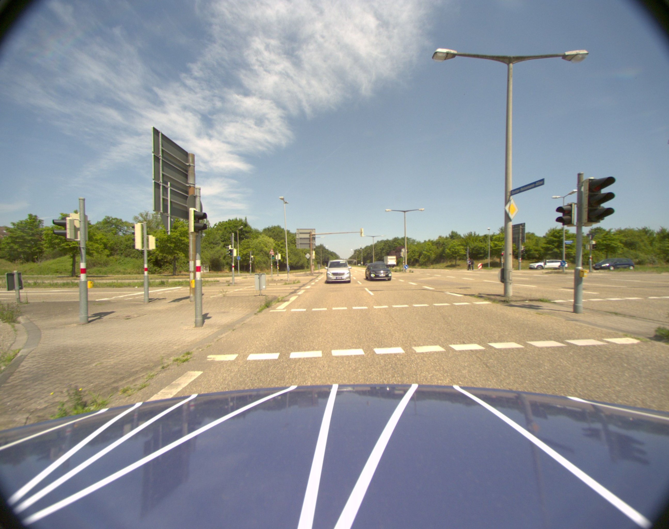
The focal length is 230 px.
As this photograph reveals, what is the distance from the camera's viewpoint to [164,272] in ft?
123

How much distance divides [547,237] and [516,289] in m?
57.1

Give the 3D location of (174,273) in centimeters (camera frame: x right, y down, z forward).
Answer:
(-2288, 86, 3325)

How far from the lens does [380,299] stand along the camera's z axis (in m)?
10.4

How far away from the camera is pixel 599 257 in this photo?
155 feet

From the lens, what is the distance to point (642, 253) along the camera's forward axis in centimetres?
4877

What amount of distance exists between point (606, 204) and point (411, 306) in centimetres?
559

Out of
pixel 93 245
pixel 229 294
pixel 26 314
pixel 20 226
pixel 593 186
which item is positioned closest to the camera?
pixel 593 186

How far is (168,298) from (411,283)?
1552cm

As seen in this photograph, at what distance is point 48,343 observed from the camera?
5.43m

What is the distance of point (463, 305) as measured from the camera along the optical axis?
853 centimetres

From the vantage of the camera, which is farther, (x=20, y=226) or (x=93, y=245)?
(x=20, y=226)

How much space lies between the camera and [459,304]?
28.5ft

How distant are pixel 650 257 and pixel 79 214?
322ft

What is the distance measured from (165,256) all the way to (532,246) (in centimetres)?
7012

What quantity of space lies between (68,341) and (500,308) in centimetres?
1216

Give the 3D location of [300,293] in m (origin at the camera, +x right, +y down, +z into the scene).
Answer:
(-1.99, 1.49, 13.39)

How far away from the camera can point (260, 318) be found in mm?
7488

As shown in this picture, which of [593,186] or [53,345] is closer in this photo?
[53,345]

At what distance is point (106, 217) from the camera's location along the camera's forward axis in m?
45.1

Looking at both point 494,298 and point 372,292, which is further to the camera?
point 372,292

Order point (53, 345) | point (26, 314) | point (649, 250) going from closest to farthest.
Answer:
point (53, 345)
point (26, 314)
point (649, 250)

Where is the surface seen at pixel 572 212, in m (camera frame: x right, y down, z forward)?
(6.18, -1.41, 6.13)
